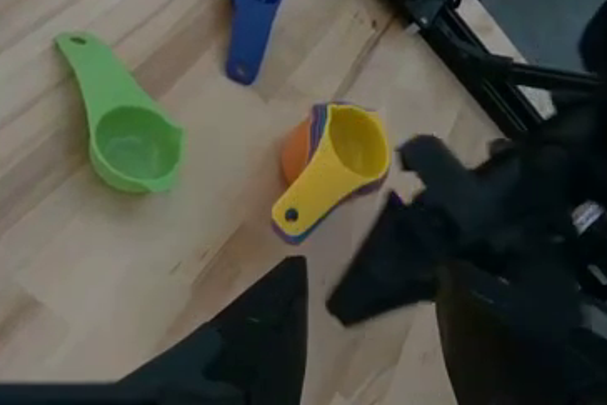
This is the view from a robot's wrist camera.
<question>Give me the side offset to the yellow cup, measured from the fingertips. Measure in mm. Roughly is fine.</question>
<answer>left: 7</answer>
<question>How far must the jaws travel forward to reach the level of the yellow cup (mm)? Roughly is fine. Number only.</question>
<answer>299</answer>
